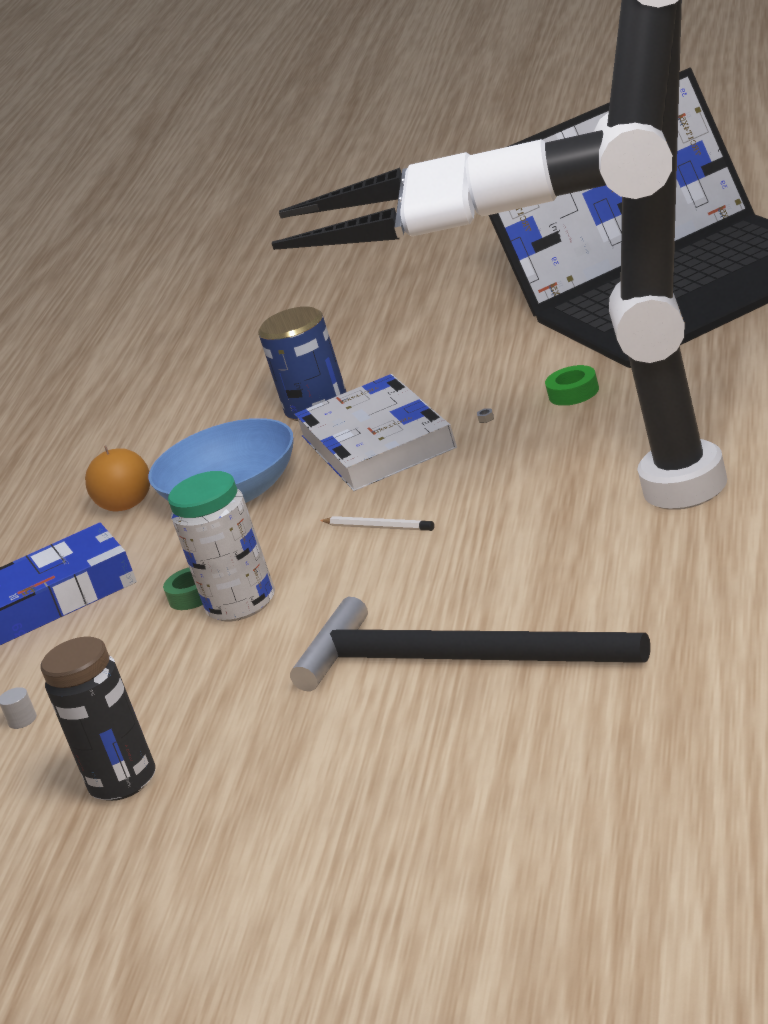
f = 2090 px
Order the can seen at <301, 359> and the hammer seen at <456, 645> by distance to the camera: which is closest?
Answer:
hammer
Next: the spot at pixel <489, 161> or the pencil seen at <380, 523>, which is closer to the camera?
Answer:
spot at pixel <489, 161>
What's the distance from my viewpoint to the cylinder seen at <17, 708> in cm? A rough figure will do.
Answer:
191
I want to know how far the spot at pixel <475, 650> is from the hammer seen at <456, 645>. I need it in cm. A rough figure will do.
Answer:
2
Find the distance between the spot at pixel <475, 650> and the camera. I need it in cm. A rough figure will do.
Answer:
179
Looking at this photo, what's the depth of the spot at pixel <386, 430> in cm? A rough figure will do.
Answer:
219
